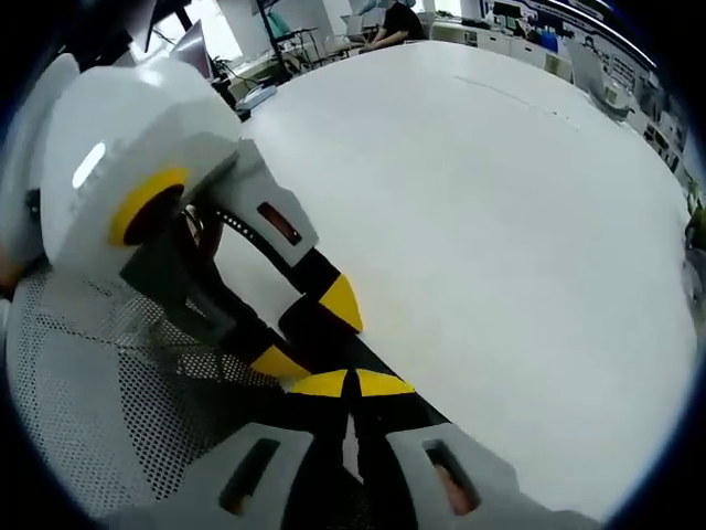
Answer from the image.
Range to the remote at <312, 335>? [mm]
156

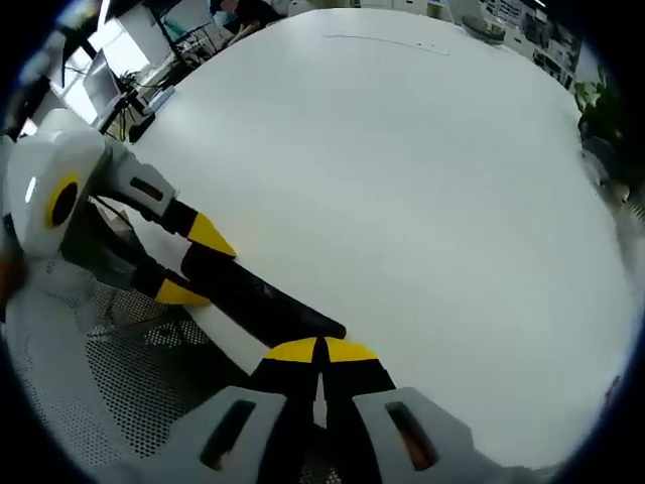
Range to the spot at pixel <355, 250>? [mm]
154

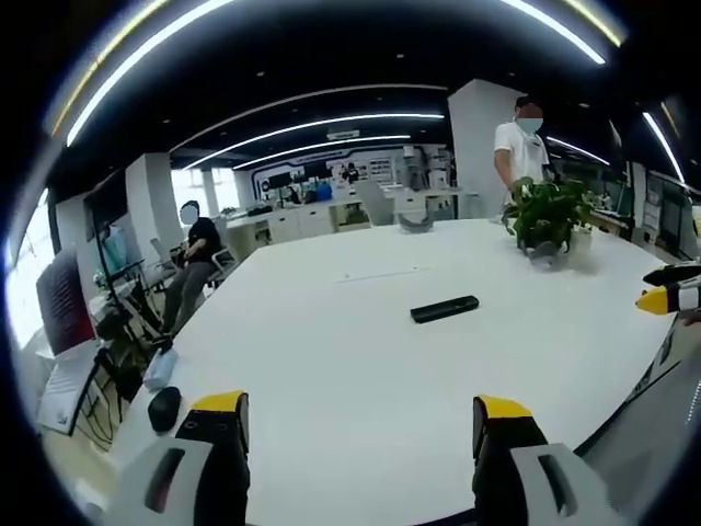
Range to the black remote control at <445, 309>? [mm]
441

